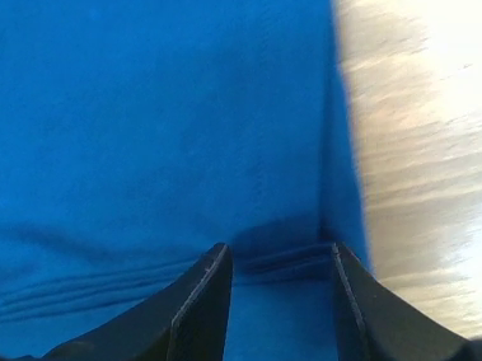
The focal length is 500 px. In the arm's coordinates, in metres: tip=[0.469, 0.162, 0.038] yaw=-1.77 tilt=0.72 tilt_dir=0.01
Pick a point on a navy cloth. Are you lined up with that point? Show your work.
Navy cloth: pixel (115, 90)
Going straight down, the gripper lands at: (286, 242)
Offset right in the picture ≈ -0.056 m
Offset up in the picture ≈ 0.049 m
Picture right, in the arm's axes = (cos(yaw), sin(yaw)) = (cos(-1.77), sin(-1.77)) = (-0.198, -0.980)
Picture up, in the arm's axes = (-sin(yaw), cos(yaw)) = (0.980, -0.198)
Move = offset right × picture right + offset up × picture up = -0.056 × (-0.198, -0.980) + 0.049 × (0.980, -0.198) = (0.059, 0.045) m
Target = tip + move = (0.469, 0.162) + (0.059, 0.045) = (0.528, 0.207) m
Length of the move = √(0.059² + 0.045²) = 0.074 m
Lined up (within 0.02 m)? 0.074 ≥ 0.02, so no
